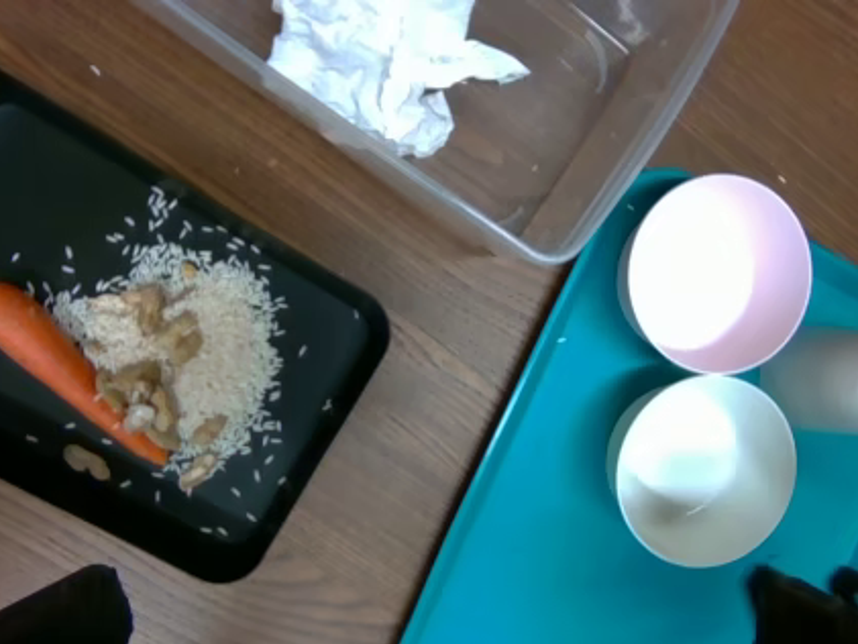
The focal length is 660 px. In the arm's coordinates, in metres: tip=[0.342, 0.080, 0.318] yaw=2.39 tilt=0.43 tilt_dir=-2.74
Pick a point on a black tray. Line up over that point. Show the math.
Black tray: pixel (1, 182)
Going straight down, the gripper lands at: (348, 390)
Gap right in the image ≈ -0.194 m
Gap up in the image ≈ 0.120 m
Image right, in the arm's axes = (cos(yaw), sin(yaw)) = (cos(2.39), sin(2.39)) = (-0.731, 0.683)
Image up, in the arm's axes = (-sin(yaw), cos(yaw)) = (-0.683, -0.731)
Move = gap right × image right + gap up × image up = -0.194 × (-0.731, 0.683) + 0.120 × (-0.683, -0.731) = (0.060, -0.220) m
Goal = tip + move = (0.342, 0.080) + (0.060, -0.220) = (0.402, -0.140) m
Distance to move = √(0.060² + (-0.220)²) = 0.228 m
Lined up already (within 0.02 m)? 0.228 ≥ 0.02, so no
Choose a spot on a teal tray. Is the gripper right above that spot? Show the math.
Teal tray: pixel (571, 634)
Going straight down, the gripper lands at: (348, 390)
Gap right in the image ≈ 0.151 m
Gap up in the image ≈ -0.169 m
Image right, in the arm's axes = (cos(yaw), sin(yaw)) = (cos(2.39), sin(2.39)) = (-0.731, 0.683)
Image up, in the arm's axes = (-sin(yaw), cos(yaw)) = (-0.683, -0.731)
Move = gap right × image right + gap up × image up = 0.151 × (-0.731, 0.683) + (-0.169) × (-0.683, -0.731) = (0.005, 0.227) m
Goal = tip + move = (0.342, 0.080) + (0.005, 0.227) = (0.347, 0.307) m
Distance to move = √(0.005² + 0.227²) = 0.227 m
Lined up (within 0.02 m)? 0.227 ≥ 0.02, so no
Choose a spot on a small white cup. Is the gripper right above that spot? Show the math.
Small white cup: pixel (702, 445)
Going straight down, the gripper lands at: (348, 390)
Gap right in the image ≈ 0.233 m
Gap up in the image ≈ -0.037 m
Image right, in the arm's axes = (cos(yaw), sin(yaw)) = (cos(2.39), sin(2.39)) = (-0.731, 0.683)
Image up, in the arm's axes = (-sin(yaw), cos(yaw)) = (-0.683, -0.731)
Move = gap right × image right + gap up × image up = 0.233 × (-0.731, 0.683) + (-0.037) × (-0.683, -0.731) = (-0.145, 0.186) m
Goal = tip + move = (0.342, 0.080) + (-0.145, 0.186) = (0.197, 0.266) m
Distance to move = √((-0.145)² + 0.186²) = 0.236 m
Lined up (within 0.02 m)? 0.236 ≥ 0.02, so no
